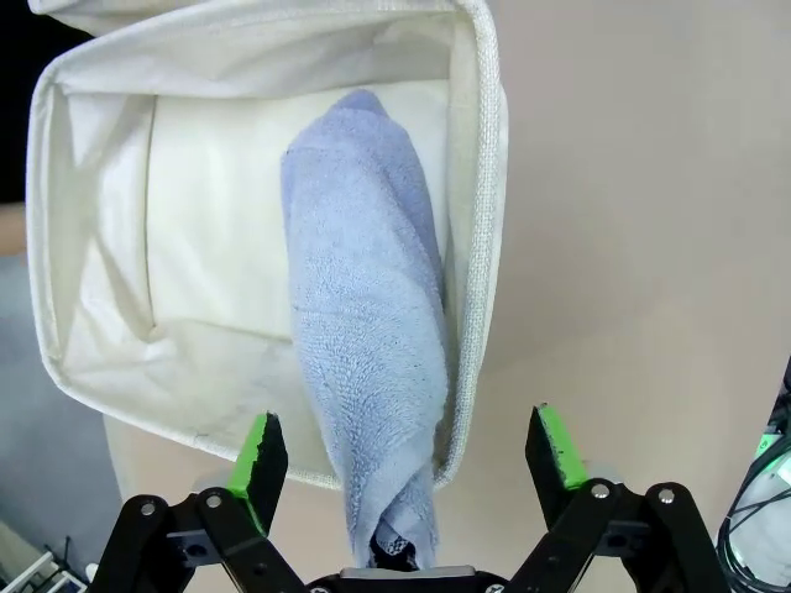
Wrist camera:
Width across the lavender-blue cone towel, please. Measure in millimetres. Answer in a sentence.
The span of the lavender-blue cone towel from edge to edge is 59 mm.
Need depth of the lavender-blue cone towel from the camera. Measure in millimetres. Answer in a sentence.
In camera coordinates, the lavender-blue cone towel has a depth of 161 mm.
